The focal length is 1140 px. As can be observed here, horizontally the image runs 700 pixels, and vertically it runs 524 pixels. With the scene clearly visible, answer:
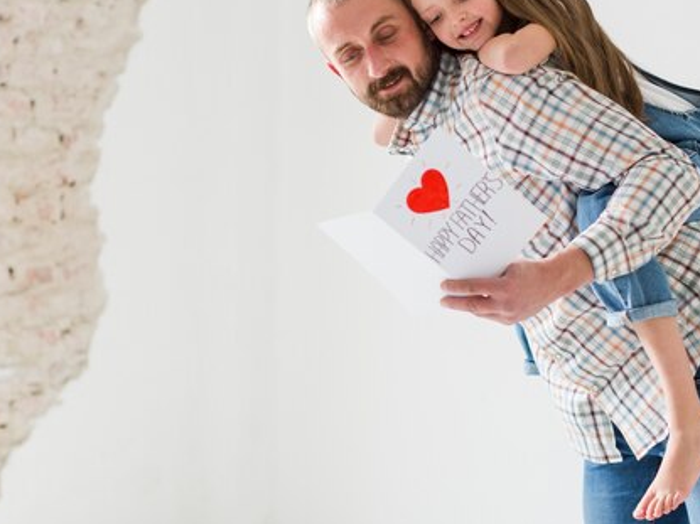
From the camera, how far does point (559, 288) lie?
1369 millimetres

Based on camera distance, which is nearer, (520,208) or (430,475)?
(520,208)

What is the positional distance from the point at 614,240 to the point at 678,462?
0.28 m

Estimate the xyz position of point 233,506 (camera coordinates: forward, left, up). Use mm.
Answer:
(3249, 332, -697)

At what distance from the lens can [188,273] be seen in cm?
314

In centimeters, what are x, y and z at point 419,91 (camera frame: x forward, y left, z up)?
(156, -10, 23)

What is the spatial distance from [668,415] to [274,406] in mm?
1992

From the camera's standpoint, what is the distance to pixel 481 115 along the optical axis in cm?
147

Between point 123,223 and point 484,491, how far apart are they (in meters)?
1.14

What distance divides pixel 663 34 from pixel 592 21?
83cm

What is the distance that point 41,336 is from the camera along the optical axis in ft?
9.04

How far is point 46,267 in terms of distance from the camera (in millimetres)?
2739

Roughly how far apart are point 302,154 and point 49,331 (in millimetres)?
839

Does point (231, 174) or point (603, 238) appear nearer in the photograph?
point (603, 238)

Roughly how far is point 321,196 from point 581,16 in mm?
1594

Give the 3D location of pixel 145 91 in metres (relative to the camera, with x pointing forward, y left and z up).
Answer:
(2.97, 0.54, 0.45)

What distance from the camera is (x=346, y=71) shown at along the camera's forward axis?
1.59 m

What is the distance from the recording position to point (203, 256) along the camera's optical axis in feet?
10.4

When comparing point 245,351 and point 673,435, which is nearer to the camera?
point 673,435

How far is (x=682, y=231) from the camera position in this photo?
1519mm

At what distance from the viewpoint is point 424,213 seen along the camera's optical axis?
4.59ft
